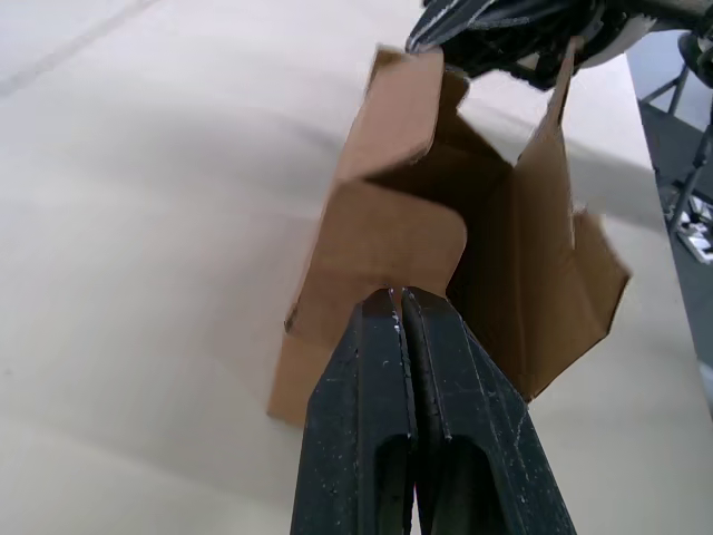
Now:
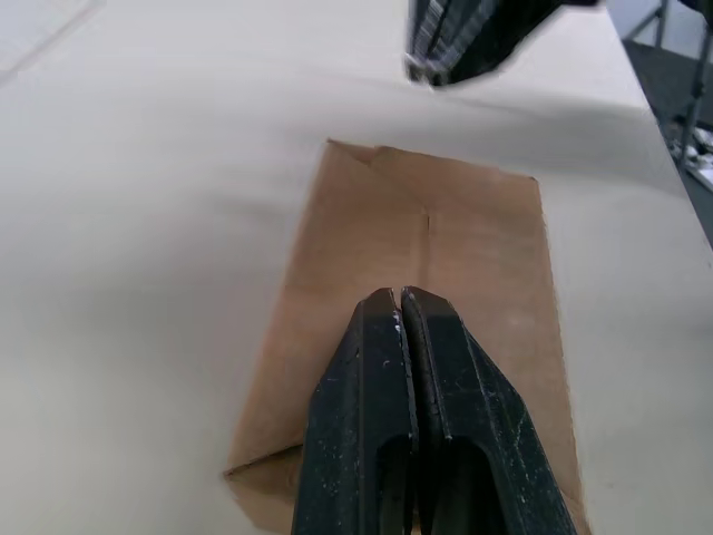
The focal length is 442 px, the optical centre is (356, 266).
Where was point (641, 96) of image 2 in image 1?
[645, 152]
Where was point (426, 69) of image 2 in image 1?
moved
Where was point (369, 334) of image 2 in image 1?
on the gripper
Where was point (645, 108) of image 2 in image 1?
[647, 164]
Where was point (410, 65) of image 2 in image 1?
moved
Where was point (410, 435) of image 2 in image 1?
on the gripper
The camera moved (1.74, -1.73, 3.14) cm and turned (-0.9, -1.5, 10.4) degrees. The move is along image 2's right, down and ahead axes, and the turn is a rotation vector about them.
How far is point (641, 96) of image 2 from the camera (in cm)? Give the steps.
Match in image 1: (645, 152)
Lens distortion: small
Corrected for the turn = (645, 152) rotated by (0.9, 1.5, -10.4) degrees = (637, 90)
Shift in y = 90 − 96 = -6 px, too small to triangulate
Estimated depth ≈ 32.7 cm
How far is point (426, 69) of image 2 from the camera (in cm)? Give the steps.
Match in image 1: it moved, so can't triangulate
Estimated depth ≈ 8.5 cm
